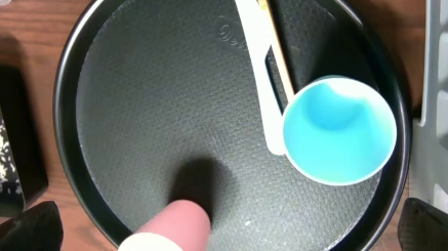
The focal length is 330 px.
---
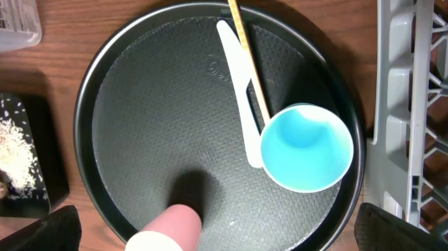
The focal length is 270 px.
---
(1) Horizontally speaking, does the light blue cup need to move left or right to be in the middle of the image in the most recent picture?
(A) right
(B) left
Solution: B
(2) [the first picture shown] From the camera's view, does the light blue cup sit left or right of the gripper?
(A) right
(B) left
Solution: A
